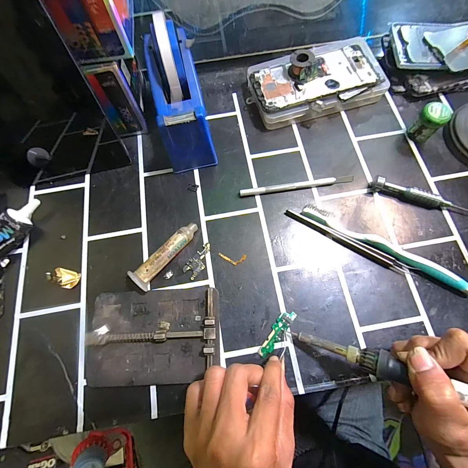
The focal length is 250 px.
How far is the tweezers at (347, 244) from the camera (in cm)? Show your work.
Opposite edges: (286, 210), (410, 272)
Physical span across the view ≈ 15.6 cm
Span in pixels = sqrt((410 - 286)^2 + (272 - 210)^2) = 139 px
Distance = focal length * physical span / span in pixels = 250 * 15.6 / 139 = 28.1 cm
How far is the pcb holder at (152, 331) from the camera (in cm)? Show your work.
Opposite edges: (85, 337), (219, 337)
Physical span across the view ≈ 13.3 cm
Span in pixels = 219 - 85 = 134 px
Distance = focal length * physical span / span in pixels = 250 * 13.3 / 134 = 24.8 cm
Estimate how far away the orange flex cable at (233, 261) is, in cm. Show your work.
Opposite edges: (218, 255), (246, 257)
Physical span across the view ≈ 3.2 cm
Span in pixels = sqrt((246 - 218)^2 + (257 - 255)^2) = 28 px
Distance = focal length * physical span / span in pixels = 250 * 3.2 / 28 = 28.6 cm
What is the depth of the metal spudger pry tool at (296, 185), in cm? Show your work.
Opposite edges: (238, 194), (353, 178)
Physical span across the view ≈ 14.2 cm
Span in pixels = sqrt((353 - 238)^2 + (194 - 178)^2) = 116 px
Distance = focal length * physical span / span in pixels = 250 * 14.2 / 116 = 30.6 cm
